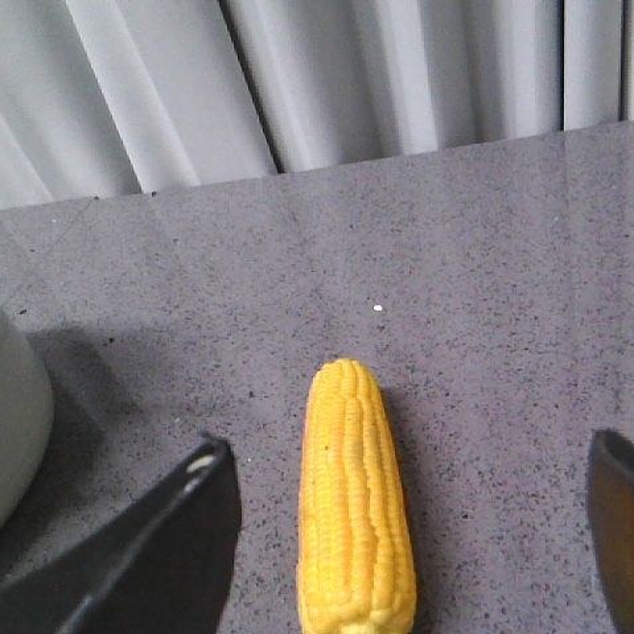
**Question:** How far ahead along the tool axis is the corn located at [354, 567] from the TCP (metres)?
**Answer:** Measured along the approach axis, the fingertips are short of the corn located at [354, 567] by 0.108 metres.

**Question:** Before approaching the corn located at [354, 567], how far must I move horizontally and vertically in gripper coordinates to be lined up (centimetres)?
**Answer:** To center the corn located at [354, 567] on the tool axis, the gripper moves 2.0 centimetres to the left and 11.9 centimetres down.

